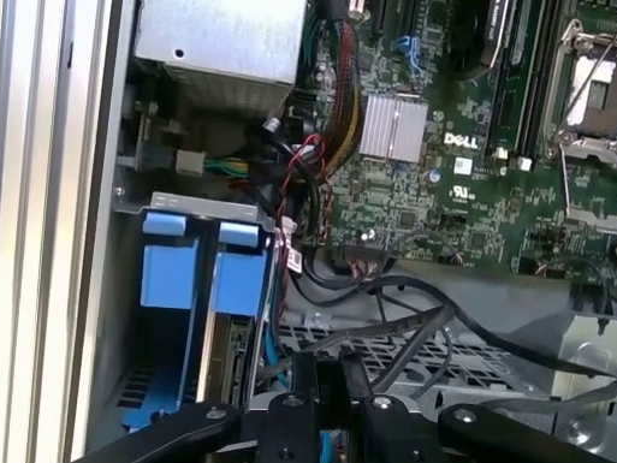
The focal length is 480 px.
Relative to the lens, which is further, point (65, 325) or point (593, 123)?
point (593, 123)

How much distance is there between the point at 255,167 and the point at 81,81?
15.7 centimetres

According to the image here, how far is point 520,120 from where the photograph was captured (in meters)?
0.329

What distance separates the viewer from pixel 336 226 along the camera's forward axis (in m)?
0.347

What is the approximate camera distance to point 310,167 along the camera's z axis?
0.267m

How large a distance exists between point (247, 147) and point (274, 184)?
0.168 ft

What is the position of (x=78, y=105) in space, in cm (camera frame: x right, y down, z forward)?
(-16.4, -9.0, 33.1)

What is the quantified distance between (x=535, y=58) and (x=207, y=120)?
9.15 inches

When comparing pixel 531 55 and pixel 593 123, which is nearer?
pixel 531 55

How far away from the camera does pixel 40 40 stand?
320 millimetres

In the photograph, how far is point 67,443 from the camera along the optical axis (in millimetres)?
190

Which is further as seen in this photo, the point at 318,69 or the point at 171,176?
the point at 318,69

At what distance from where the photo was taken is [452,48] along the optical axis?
1.061 feet

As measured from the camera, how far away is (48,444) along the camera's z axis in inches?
13.68

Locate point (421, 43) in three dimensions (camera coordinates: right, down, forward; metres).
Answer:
(0.080, -0.133, 0.340)

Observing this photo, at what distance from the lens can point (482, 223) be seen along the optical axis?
1.207 feet

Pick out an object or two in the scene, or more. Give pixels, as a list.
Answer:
- mesh cage (476, 361)

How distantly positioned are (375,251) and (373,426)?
261 millimetres
